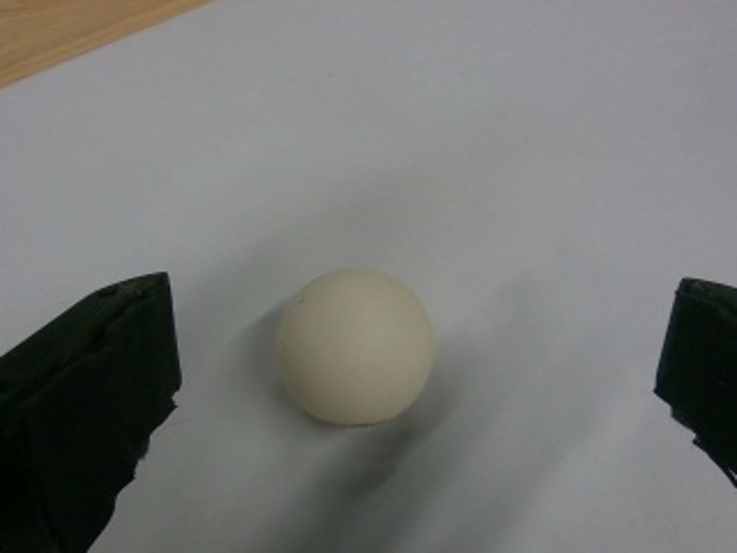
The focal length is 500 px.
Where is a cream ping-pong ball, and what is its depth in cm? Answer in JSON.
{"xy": [355, 342], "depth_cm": 11.3}
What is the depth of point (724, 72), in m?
0.234
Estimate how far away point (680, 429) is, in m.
0.149
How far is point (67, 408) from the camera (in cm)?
6.3
